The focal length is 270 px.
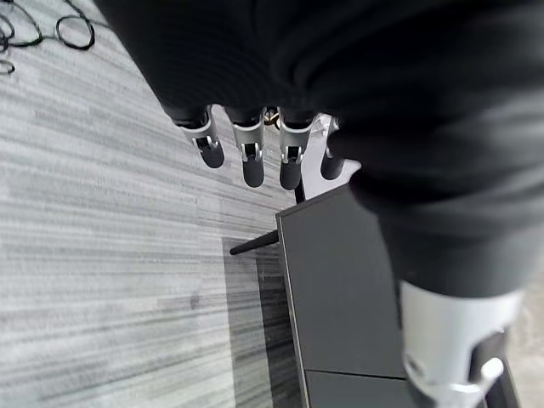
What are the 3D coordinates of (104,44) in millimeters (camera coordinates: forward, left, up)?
(666, 438, 451)

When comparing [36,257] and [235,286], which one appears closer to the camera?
[36,257]

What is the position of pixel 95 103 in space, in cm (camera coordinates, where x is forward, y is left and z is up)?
(61.6, 42.3, 27.8)

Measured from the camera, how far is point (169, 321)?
61.4 cm

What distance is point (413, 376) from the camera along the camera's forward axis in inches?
3.12

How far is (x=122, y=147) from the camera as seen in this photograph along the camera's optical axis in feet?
2.087

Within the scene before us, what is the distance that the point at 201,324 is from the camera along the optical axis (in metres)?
0.670

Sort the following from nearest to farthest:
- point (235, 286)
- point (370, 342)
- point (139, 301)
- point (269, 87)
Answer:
point (269, 87) < point (370, 342) < point (139, 301) < point (235, 286)

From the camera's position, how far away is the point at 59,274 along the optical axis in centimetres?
48.9

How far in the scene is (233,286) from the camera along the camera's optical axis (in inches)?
30.60

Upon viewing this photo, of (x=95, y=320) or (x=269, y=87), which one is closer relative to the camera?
(x=269, y=87)

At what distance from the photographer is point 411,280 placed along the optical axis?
62 millimetres

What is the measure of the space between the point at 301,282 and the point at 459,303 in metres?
0.534

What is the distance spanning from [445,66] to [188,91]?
6.5 cm

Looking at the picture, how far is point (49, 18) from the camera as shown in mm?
582

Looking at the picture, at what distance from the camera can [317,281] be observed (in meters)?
0.552

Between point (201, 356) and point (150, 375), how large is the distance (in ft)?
0.403

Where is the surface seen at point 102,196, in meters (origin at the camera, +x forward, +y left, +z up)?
(0.576, 0.379, 0.055)

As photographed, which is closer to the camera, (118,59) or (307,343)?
(307,343)

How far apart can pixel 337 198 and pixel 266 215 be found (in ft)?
1.538

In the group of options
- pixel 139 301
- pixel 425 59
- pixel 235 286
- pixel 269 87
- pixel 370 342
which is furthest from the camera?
pixel 235 286

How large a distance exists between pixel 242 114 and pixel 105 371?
23.18 inches

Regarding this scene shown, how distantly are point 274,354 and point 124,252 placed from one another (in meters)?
0.545
